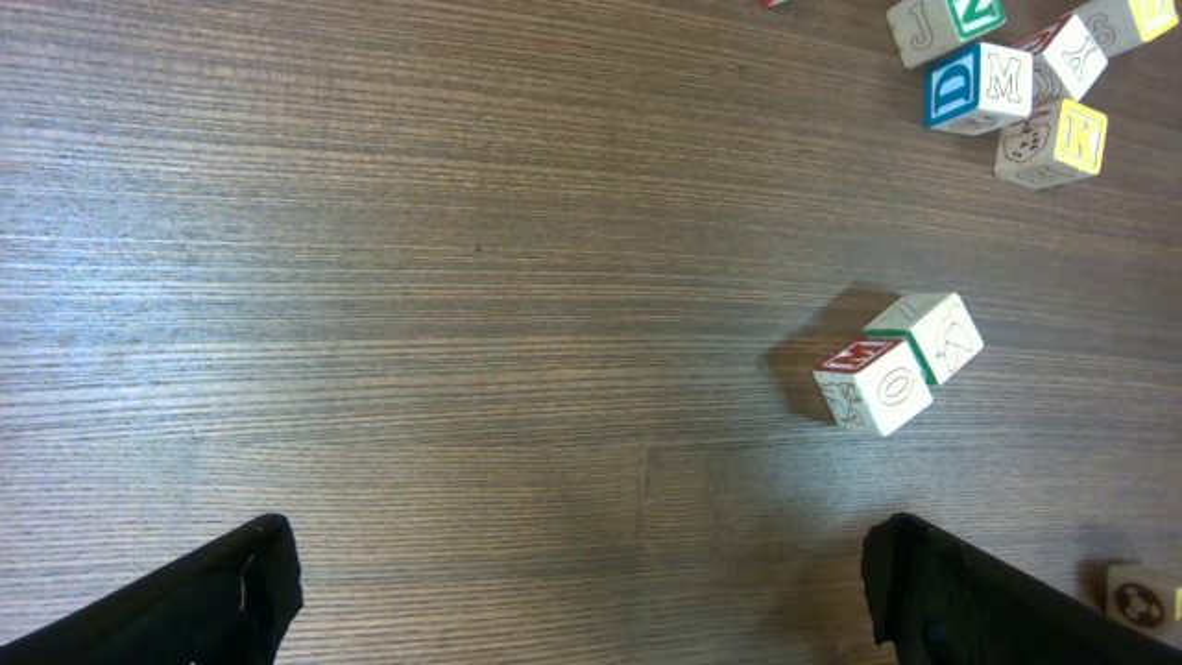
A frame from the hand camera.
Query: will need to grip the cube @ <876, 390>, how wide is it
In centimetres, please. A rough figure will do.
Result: A gripper closing on the cube @ <876, 390> needs an opening of about 4 centimetres.
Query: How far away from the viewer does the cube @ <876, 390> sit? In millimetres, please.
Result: The cube @ <876, 390> appears at a camera distance of 243 millimetres.
